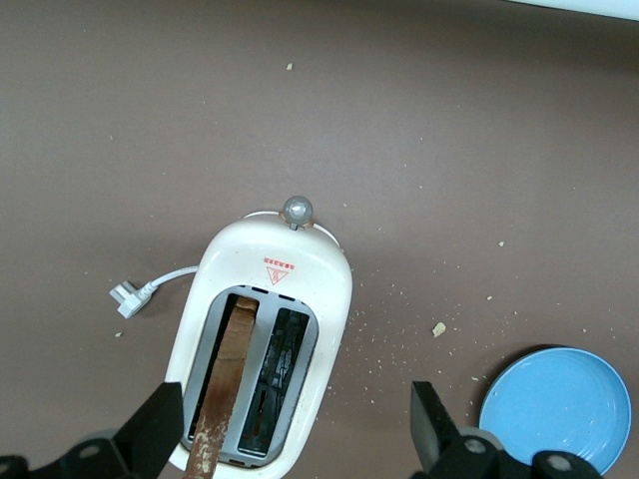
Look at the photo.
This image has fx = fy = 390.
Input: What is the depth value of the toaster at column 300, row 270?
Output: The camera is 12in from the toaster at column 300, row 270.
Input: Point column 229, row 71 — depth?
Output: Around 17in.
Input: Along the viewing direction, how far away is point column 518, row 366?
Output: Looks like 19in.
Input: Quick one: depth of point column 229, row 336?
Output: That's 11in.
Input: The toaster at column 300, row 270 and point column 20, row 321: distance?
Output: It's about 15in.
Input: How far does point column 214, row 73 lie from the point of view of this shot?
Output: Close to 17in.
